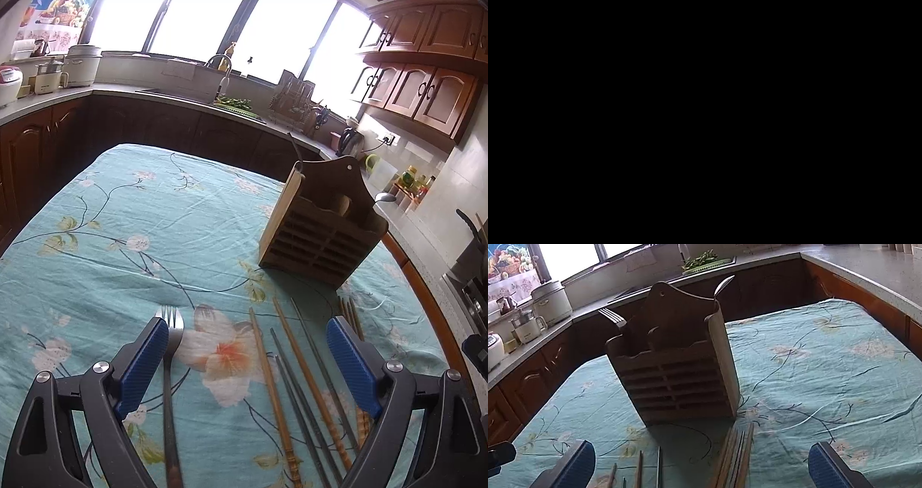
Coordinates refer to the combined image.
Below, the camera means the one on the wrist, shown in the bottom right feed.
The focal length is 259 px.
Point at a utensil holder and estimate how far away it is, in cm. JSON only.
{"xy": [677, 373], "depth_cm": 29.4}
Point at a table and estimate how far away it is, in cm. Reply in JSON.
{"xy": [883, 373], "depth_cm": 27.8}
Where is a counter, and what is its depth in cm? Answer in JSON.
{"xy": [904, 280], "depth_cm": 40.4}
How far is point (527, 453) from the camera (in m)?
0.365
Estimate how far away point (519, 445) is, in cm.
39.9
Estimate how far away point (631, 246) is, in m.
1.780
